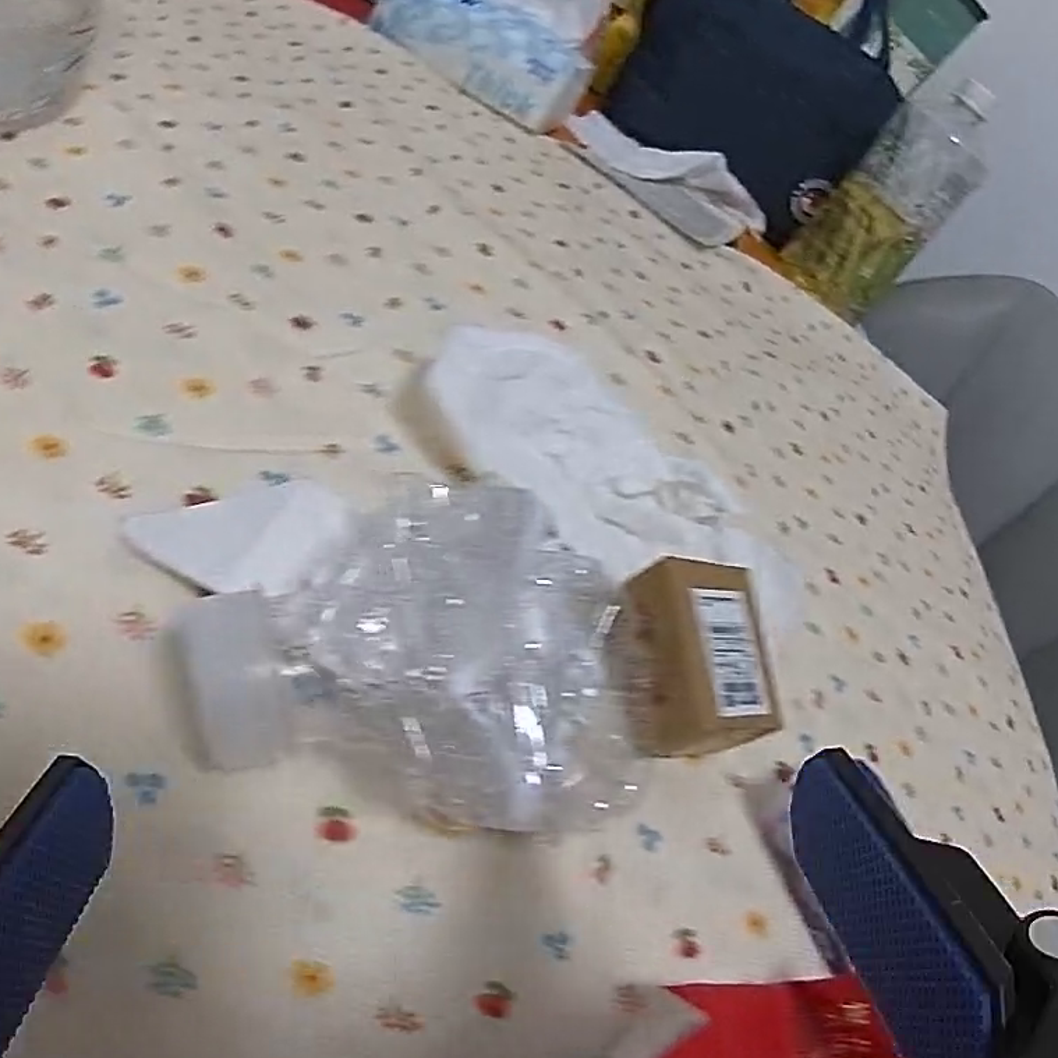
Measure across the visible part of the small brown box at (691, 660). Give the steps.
Actual size ≈ 5.0 cm
Endpoints: (669, 556), (712, 753)
Size in pixels = √((712 - 669)² + (753 - 556)²) = 202 px
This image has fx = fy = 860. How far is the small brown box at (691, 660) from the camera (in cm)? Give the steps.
Distance = focal length · actual size / size in pixels = 860 · 5.0 / 202 = 21.3 cm
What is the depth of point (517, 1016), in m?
0.146
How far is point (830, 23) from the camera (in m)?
0.673
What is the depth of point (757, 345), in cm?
46.1
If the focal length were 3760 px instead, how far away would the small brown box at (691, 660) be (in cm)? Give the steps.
Distance = focal length · actual size / size in pixels = 3760 · 5.0 / 202 = 93.1 cm
